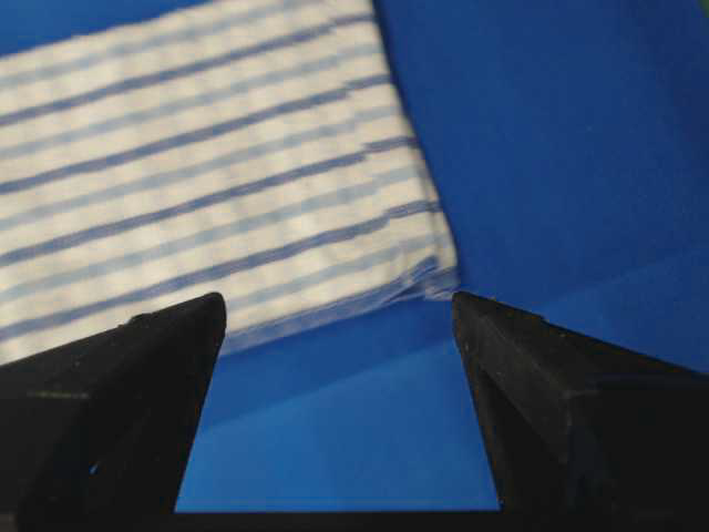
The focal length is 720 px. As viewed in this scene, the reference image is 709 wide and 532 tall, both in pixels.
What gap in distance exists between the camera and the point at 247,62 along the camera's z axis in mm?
278

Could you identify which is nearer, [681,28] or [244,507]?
[244,507]

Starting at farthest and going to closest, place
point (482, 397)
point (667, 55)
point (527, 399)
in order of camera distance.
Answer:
point (667, 55) > point (482, 397) > point (527, 399)

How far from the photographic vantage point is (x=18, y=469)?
0.071 meters

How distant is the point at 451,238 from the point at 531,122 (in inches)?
2.27

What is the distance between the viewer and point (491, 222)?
0.875ft

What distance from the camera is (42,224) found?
10.13 inches

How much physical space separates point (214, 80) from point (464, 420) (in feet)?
0.515

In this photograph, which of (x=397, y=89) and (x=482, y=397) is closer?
(x=482, y=397)

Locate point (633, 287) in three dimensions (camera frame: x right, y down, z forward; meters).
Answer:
(0.103, 0.004, 0.262)

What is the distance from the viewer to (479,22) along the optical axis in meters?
0.289

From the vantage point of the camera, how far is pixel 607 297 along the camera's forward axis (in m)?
0.261

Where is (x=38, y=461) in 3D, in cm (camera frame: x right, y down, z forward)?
(-3.1, 1.8, 7.2)

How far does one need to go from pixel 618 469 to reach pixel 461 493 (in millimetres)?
176

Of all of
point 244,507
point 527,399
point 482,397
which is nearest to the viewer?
point 527,399

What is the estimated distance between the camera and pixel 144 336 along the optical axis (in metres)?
0.114

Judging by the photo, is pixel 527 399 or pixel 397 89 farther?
pixel 397 89

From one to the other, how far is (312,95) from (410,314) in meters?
0.092

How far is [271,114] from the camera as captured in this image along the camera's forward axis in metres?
0.273

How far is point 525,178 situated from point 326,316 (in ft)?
0.302

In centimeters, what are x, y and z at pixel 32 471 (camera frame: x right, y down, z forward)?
(-3.1, 1.9, 7.0)

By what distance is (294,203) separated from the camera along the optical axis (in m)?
0.264

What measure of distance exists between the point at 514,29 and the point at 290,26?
9.0 centimetres
